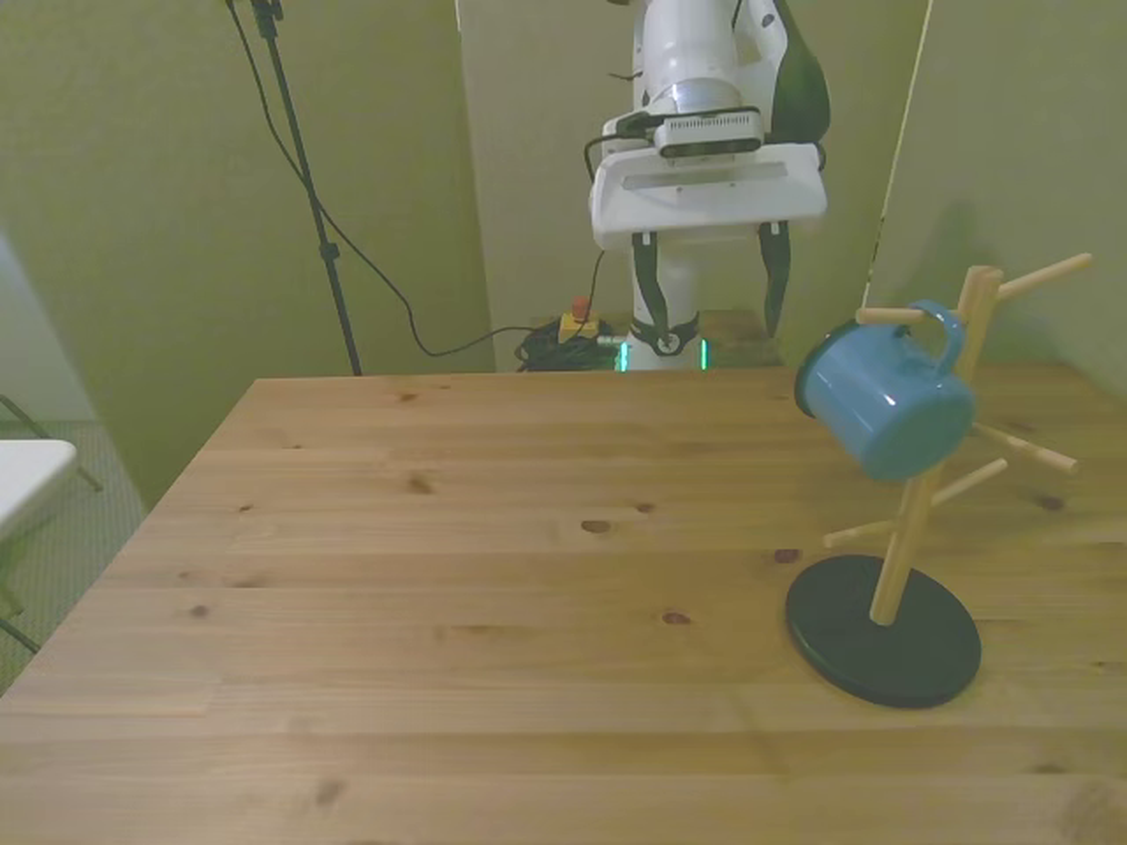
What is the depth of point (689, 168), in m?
0.60
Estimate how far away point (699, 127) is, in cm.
58.8
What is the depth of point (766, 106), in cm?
67.0
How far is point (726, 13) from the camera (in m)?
0.62
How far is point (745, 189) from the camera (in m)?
0.59
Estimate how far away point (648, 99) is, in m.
0.68
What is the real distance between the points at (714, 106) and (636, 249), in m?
0.13
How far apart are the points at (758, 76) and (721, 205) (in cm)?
18.8
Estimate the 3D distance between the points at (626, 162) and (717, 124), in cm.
8.2
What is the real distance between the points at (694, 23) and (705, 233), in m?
0.18
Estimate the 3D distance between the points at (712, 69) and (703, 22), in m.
0.05
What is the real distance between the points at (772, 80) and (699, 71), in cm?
11.9
